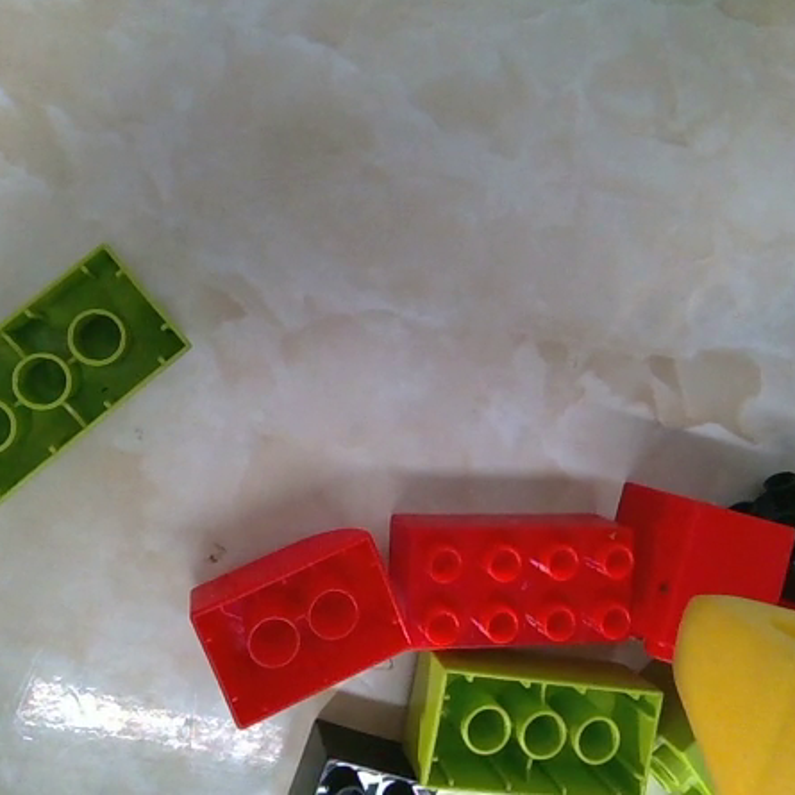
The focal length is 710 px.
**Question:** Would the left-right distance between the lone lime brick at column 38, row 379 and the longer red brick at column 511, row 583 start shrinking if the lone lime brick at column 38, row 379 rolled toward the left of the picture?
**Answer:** no

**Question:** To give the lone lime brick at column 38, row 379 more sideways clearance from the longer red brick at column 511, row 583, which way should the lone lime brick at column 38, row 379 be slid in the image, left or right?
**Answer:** left

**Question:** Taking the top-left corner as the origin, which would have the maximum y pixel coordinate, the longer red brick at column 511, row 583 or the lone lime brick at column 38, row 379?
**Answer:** the longer red brick

